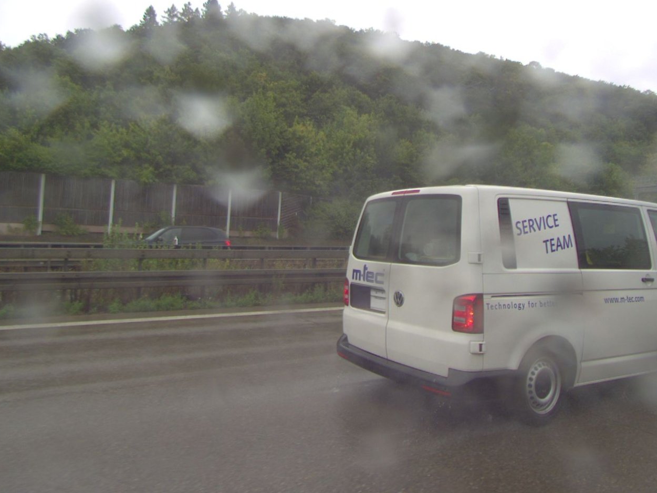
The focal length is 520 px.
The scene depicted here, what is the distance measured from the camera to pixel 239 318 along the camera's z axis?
35.9 ft

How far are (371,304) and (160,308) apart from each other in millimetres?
7411

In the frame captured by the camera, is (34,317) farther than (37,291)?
No

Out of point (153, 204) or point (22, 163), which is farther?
point (153, 204)

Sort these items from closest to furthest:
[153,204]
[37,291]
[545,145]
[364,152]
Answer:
1. [37,291]
2. [153,204]
3. [364,152]
4. [545,145]

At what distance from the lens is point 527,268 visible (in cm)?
410

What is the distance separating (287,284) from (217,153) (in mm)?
33842

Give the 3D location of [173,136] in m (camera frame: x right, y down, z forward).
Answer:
(-10.97, -7.45, 36.08)

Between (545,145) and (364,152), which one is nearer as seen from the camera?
(364,152)

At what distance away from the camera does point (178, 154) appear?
35187 millimetres

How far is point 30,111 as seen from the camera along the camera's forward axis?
121 feet

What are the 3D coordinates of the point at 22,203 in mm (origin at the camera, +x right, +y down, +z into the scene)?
(-18249, -2481, 30261)

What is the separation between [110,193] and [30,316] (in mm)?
26056

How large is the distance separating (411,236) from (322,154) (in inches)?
1619

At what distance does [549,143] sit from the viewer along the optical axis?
5858 centimetres

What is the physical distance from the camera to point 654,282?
16.8 feet

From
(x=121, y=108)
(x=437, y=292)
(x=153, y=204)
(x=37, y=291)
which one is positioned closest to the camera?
(x=437, y=292)

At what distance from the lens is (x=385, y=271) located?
3409mm

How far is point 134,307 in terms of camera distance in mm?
9529

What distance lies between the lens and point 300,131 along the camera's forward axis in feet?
134

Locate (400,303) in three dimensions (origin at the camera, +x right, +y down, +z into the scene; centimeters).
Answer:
(47, 36, 346)

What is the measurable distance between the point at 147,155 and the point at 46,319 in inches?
1126

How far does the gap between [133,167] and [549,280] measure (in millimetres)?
33275
